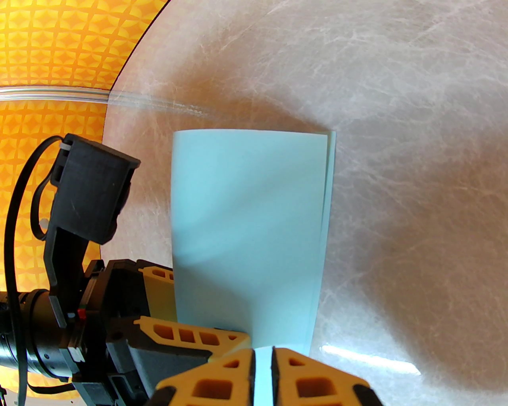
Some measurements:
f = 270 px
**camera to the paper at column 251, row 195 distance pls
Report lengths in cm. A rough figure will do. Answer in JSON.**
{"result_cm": 12}

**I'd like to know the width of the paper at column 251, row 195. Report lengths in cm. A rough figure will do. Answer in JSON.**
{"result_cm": 7}

